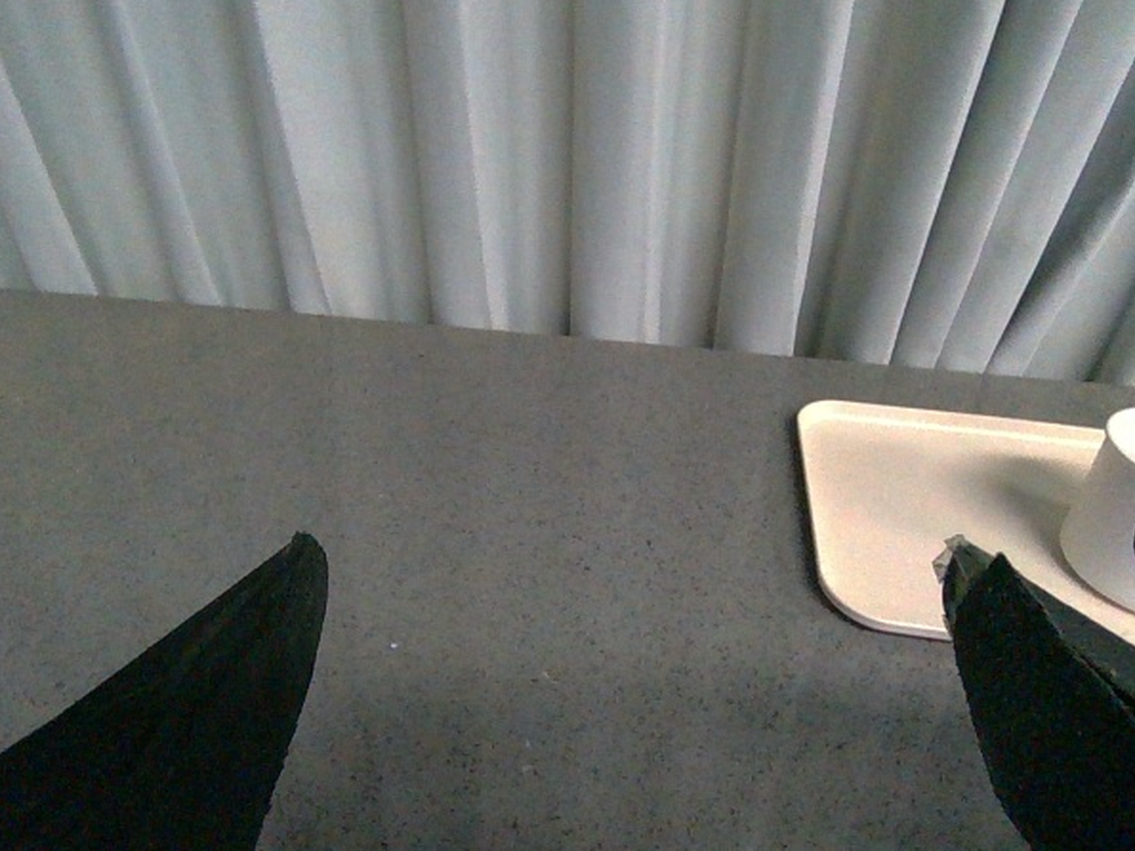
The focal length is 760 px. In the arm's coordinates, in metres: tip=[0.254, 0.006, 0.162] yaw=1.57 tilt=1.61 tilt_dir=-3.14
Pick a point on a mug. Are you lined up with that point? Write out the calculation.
Mug: at (1132, 514)
Where the gripper would land, going straight down: below the picture
Error right in the picture ≈ 0.291 m
Error up in the picture ≈ 0.238 m
Picture right, in the arm's axes = (cos(yaw), sin(yaw)) = (cos(1.57), sin(1.57)) = (0.001, 1.000)
Picture up, in the arm's axes = (-sin(yaw), cos(yaw)) = (-1.000, 0.001)
Move = error right × picture right + error up × picture up = 0.291 × (0.001, 1.000) + 0.238 × (-1.000, 0.001) = (-0.238, 0.291) m
Target = tip + move = (0.254, 0.006) + (-0.238, 0.291) = (0.016, 0.297) m
Distance to move = √((-0.238)² + 0.291²) = 0.376 m
Lined up (within 0.02 m)? 0.376 ≥ 0.02, so no
